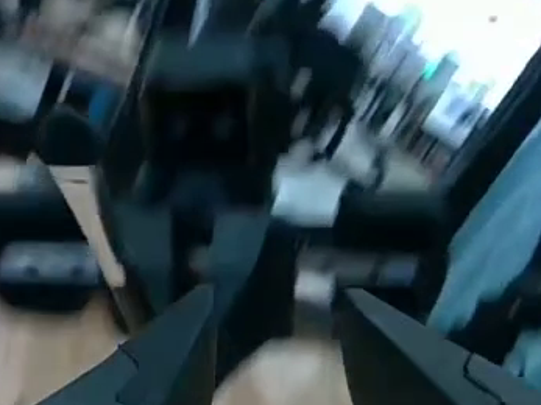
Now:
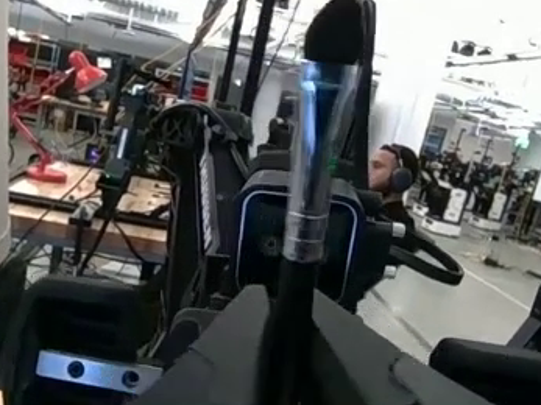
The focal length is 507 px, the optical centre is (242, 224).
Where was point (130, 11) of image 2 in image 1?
out of view
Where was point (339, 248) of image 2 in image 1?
moved
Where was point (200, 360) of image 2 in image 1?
on the gripper
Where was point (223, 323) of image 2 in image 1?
on the gripper
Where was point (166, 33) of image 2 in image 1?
out of view
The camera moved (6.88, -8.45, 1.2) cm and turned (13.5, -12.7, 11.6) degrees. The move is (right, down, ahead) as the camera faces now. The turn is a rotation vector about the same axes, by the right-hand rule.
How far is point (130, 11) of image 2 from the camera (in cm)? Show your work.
In image 1: out of view, so can't triangulate
Depth by eye ≈ 479.5 cm
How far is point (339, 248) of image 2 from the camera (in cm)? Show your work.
In image 1: it moved, so can't triangulate
Depth by eye ≈ 19.7 cm
